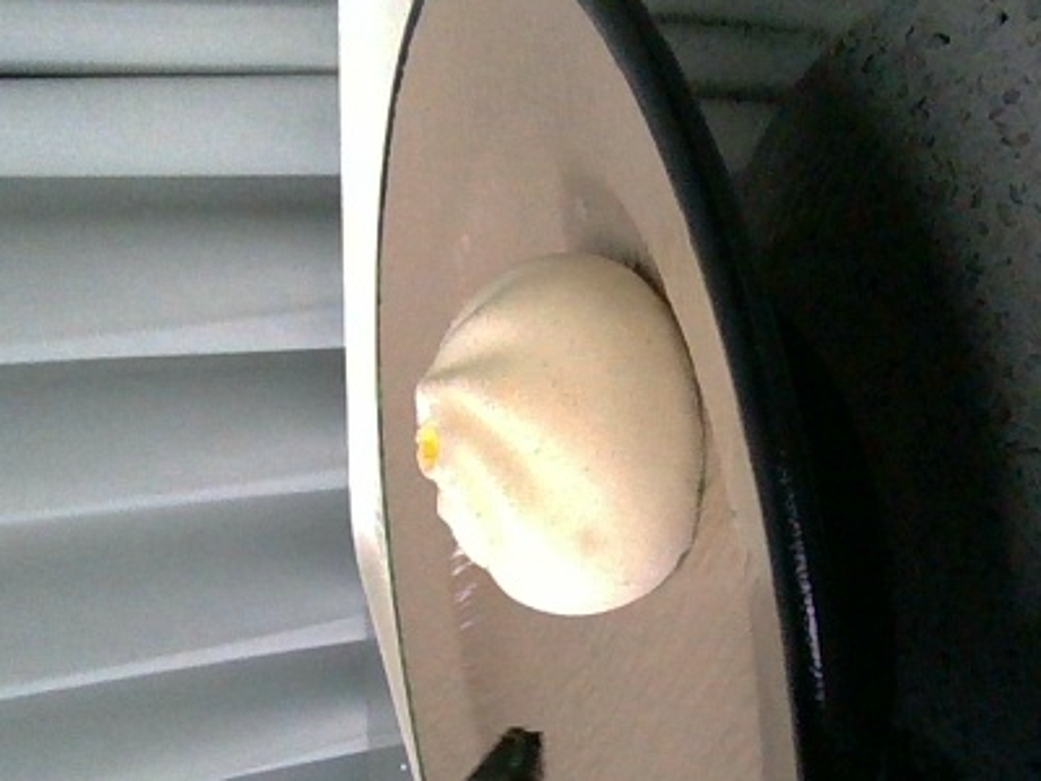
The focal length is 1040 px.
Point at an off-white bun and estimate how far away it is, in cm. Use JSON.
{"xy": [558, 397], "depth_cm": 14.8}
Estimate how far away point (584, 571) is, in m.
0.155
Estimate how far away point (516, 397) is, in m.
0.149
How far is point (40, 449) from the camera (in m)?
0.624
